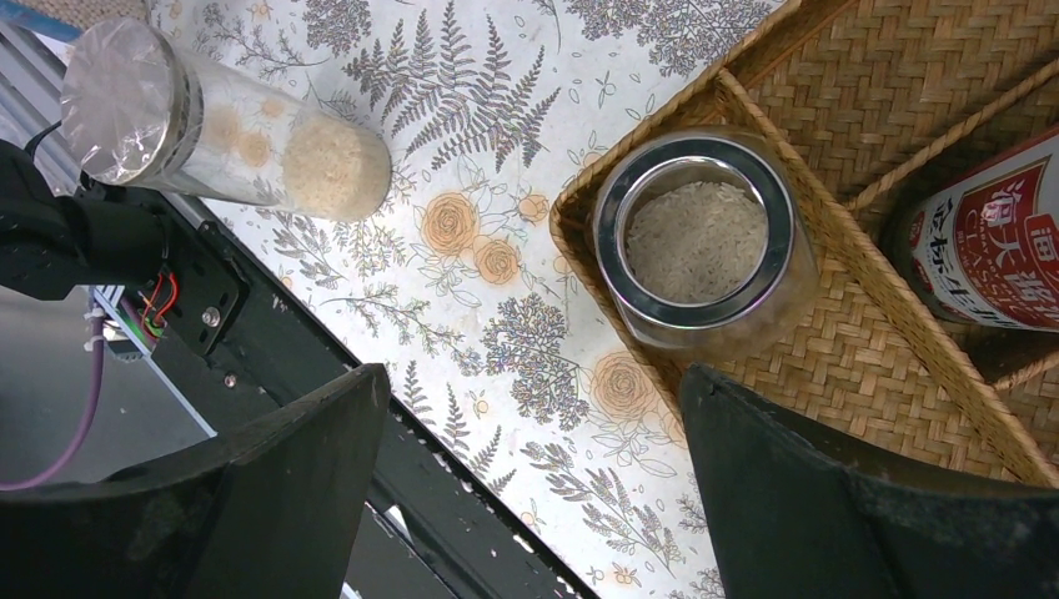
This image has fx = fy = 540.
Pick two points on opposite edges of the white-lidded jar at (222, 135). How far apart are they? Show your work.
Actual size ≈ 6.0 cm
Endpoints: (194, 194), (250, 78)
Apparent size = √((250 − 194)² + (194 − 78)²) = 129 px
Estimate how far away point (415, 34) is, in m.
0.347
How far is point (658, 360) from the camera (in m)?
0.252
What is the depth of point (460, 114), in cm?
33.7
